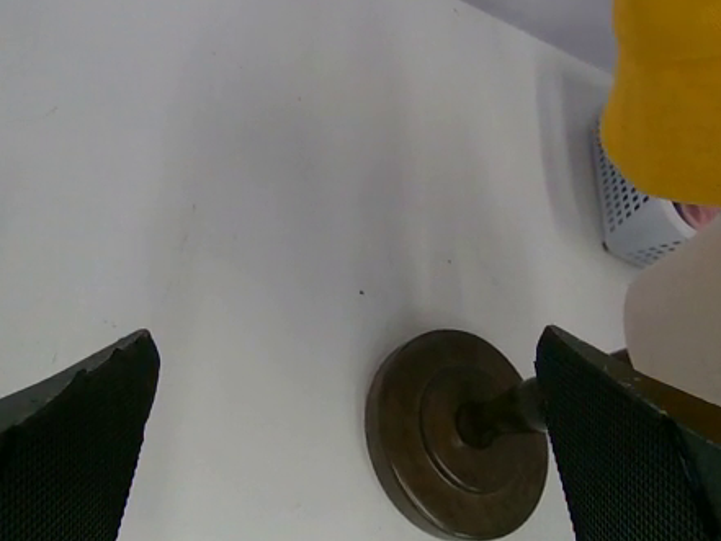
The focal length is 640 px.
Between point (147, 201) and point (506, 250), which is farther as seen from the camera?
point (506, 250)

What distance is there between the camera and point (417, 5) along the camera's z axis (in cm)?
69.1

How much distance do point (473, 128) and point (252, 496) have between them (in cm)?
42.3

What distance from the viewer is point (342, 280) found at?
19.29 inches

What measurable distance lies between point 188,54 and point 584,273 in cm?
42.4

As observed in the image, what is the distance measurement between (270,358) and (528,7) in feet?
1.920

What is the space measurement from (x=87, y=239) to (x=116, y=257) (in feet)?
0.070

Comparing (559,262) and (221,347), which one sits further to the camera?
(559,262)

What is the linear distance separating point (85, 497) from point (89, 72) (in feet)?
1.375

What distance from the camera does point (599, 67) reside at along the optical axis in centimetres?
84.5

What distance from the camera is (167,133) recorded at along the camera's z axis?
467 millimetres

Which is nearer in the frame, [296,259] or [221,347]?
[221,347]

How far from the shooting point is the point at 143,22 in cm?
49.7

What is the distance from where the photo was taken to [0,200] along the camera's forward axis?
0.388m

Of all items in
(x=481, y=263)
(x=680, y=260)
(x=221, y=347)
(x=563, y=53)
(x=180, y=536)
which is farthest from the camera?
(x=563, y=53)

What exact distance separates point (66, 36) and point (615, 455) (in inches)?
18.86

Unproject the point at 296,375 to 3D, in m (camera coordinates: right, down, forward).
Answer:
(-0.044, 0.072, 0.439)

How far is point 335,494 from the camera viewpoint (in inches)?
16.48

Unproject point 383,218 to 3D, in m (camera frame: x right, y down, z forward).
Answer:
(0.019, -0.044, 0.538)

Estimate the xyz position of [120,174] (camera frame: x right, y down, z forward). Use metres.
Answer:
(-0.165, -0.066, 0.434)

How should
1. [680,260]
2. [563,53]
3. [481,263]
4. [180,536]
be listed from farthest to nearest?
[563,53]
[481,263]
[180,536]
[680,260]

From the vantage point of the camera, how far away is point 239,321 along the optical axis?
43.4cm

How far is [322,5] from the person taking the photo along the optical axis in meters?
0.612
